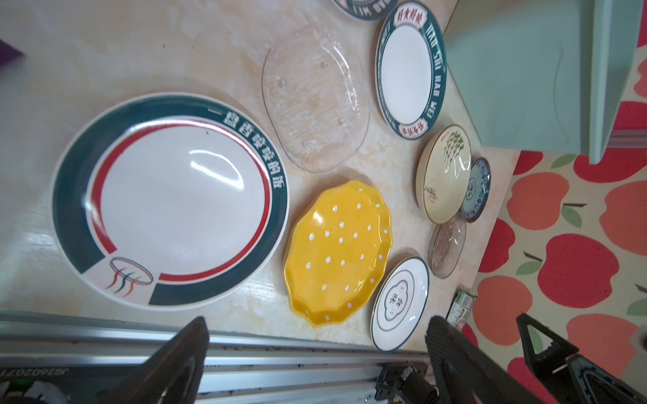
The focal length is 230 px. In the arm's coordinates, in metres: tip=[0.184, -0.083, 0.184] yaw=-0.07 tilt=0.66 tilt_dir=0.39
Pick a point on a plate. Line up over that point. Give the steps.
Plate: pixel (169, 188)
Where the gripper would land: (219, 223)
Gap right in the picture ≈ -0.040 m
Gap up in the picture ≈ 0.036 m
Picture right, in the arm's axes = (cos(yaw), sin(yaw)) = (cos(-0.07), sin(-0.07)) = (0.998, -0.070)
Picture up, in the arm's axes = (-sin(yaw), cos(yaw)) = (0.070, 0.998)
Move = gap right * picture right + gap up * picture up = -0.040 * (0.998, -0.070) + 0.036 * (0.070, 0.998) = (-0.037, 0.039) m
New position = tip + move = (0.184, -0.083) + (-0.037, 0.039) = (0.147, -0.044) m
Length of the move = sqrt((-0.037)^2 + 0.039^2) = 0.054 m
Lined up already (within 0.02 m)? 0.054 >= 0.02, so no
